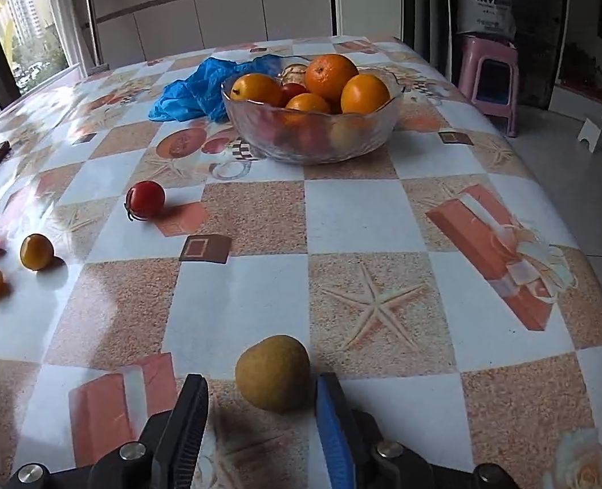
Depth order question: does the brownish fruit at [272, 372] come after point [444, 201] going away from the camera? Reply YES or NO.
NO
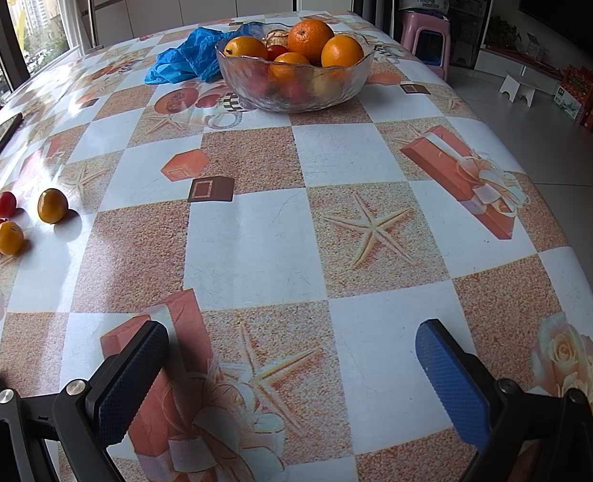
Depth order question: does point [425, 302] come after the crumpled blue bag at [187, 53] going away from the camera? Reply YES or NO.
NO
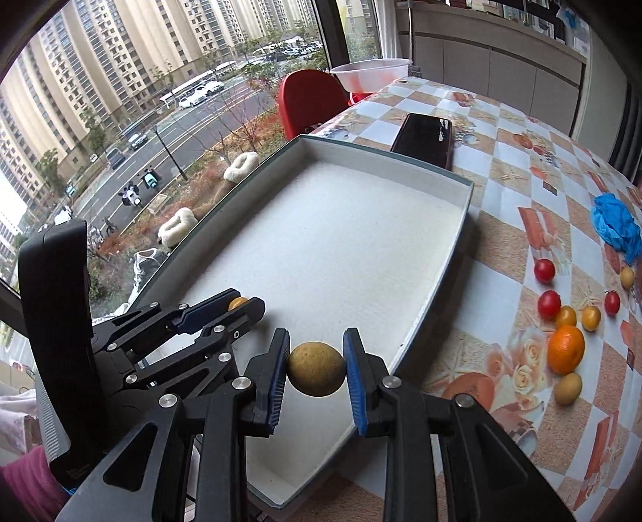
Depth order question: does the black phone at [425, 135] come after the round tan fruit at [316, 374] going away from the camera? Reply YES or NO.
YES
